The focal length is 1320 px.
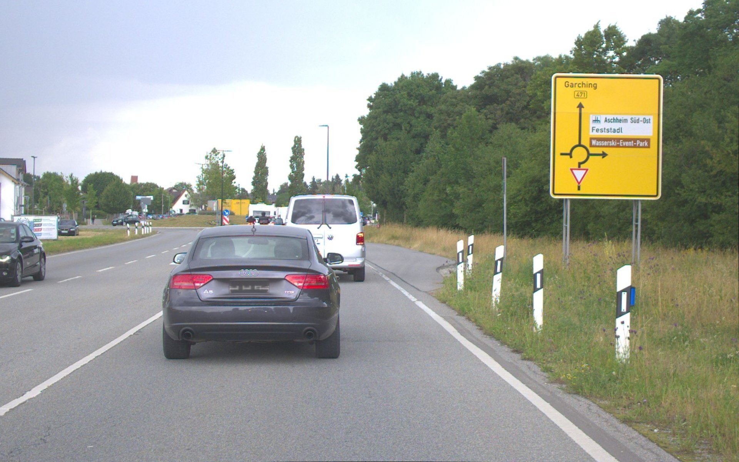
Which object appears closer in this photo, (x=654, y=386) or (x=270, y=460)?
(x=270, y=460)

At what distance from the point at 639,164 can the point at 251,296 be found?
2005cm

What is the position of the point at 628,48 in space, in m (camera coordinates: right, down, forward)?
(15.38, -10.39, 77.44)

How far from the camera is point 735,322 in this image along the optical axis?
1681cm

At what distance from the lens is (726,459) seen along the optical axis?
791cm

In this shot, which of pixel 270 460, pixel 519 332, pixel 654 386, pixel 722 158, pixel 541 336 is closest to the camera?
pixel 270 460

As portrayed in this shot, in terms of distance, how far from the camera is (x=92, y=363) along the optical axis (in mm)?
13348

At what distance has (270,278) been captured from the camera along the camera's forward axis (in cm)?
1270

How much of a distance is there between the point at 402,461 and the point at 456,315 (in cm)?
1202

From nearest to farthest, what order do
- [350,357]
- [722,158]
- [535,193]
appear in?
[350,357]
[722,158]
[535,193]

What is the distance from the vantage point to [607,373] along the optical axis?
10980 millimetres

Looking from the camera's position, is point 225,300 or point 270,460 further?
point 225,300

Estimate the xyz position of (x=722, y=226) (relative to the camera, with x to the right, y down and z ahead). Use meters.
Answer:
(10.83, 0.02, 40.19)

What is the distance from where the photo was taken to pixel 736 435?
888 centimetres

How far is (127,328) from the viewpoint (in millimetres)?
17484

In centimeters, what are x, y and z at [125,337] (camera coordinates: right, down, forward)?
(-299, 136, 1629)

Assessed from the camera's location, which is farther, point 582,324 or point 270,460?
point 582,324

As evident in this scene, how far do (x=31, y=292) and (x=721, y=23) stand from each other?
48.5 metres

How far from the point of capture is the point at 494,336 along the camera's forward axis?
1676 cm

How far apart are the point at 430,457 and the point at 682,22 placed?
73.8 metres

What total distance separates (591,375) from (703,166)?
3310 cm

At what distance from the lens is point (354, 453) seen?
8316 mm

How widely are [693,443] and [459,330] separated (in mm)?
8936
